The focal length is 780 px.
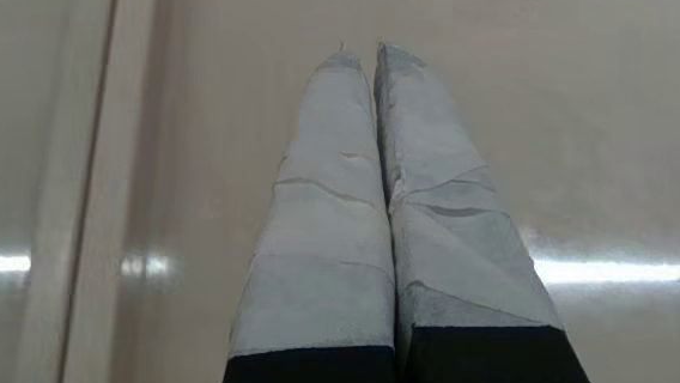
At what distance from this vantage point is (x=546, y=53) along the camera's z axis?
1.030 feet

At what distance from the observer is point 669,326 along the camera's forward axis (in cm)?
26.9

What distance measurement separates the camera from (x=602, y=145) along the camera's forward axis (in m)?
0.296

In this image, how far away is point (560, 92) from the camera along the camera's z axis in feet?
1.003

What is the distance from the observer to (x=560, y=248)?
0.284 meters

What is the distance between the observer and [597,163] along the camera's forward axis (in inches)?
11.49

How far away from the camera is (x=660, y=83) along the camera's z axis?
0.309 m

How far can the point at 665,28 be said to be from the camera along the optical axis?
12.57 inches

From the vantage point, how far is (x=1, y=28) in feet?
1.039

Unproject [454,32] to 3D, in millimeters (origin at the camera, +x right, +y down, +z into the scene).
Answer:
(47, -66, 319)
